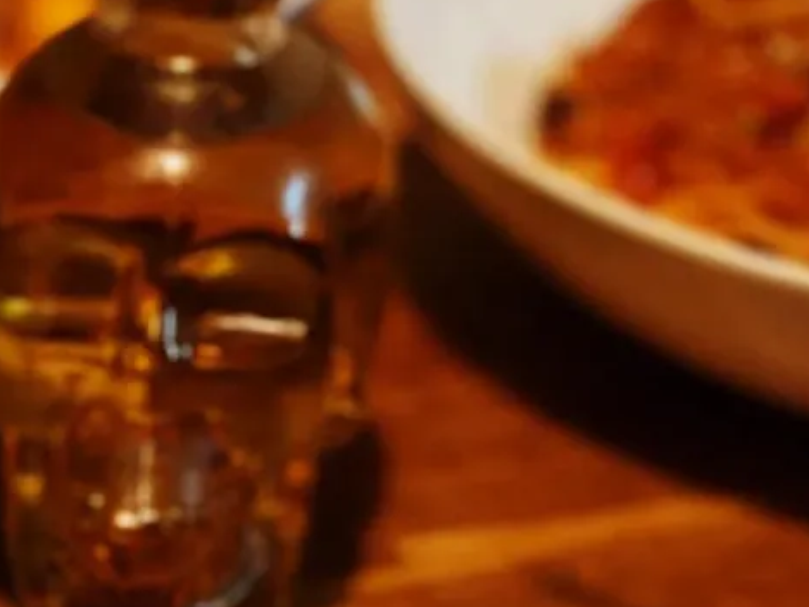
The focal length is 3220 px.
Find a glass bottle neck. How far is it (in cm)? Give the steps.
Location: (187, 33)
Edges: (94, 21), (282, 45)
Size in the image = √((282 - 94)² + (45 - 21)²) = 190 px
Real size ≈ 2.6 cm
Depth = focal length × real size / size in the image = 3220 × 2.6 / 190 = 44.1 cm
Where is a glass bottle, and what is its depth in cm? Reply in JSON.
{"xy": [171, 280], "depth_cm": 44.7}
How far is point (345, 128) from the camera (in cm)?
46.0
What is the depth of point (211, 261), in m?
0.447
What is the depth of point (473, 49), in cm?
62.8
